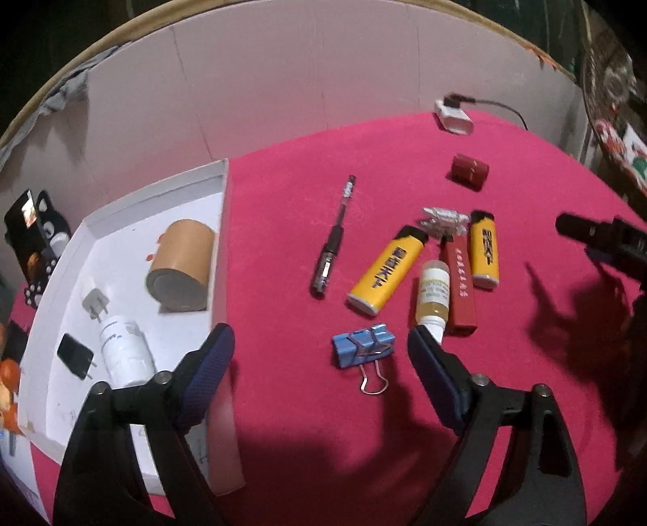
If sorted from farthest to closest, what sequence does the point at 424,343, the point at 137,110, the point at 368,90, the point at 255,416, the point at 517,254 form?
1. the point at 368,90
2. the point at 137,110
3. the point at 517,254
4. the point at 255,416
5. the point at 424,343

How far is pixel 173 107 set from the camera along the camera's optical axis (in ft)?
0.835

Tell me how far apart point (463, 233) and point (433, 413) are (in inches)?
5.80

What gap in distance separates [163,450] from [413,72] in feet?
1.822

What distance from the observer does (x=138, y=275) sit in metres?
0.203

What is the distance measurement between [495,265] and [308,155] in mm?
265

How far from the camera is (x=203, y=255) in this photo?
153 millimetres

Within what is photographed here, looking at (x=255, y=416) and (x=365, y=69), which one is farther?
(x=365, y=69)

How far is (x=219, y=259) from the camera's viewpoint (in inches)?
6.35

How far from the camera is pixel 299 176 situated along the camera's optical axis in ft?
0.918

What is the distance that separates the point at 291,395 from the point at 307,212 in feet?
0.533

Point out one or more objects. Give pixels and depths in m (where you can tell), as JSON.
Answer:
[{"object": "pen", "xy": [334, 242], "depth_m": 0.188}, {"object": "cardboard roll", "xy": [182, 267], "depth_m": 0.138}, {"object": "blue binder clip", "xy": [363, 350], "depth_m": 0.126}, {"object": "small bottle", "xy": [434, 297], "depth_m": 0.135}, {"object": "white bottle", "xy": [123, 352], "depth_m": 0.115}, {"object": "white tray", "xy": [215, 224]}]

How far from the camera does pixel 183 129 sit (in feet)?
0.934

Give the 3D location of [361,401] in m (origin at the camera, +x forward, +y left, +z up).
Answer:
(0.120, -0.023, -0.074)

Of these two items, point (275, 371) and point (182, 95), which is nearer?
point (275, 371)

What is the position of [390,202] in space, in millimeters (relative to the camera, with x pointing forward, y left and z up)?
(227, -69, 60)

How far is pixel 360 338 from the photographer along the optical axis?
5.22 inches

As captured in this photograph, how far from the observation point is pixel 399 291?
0.534 feet
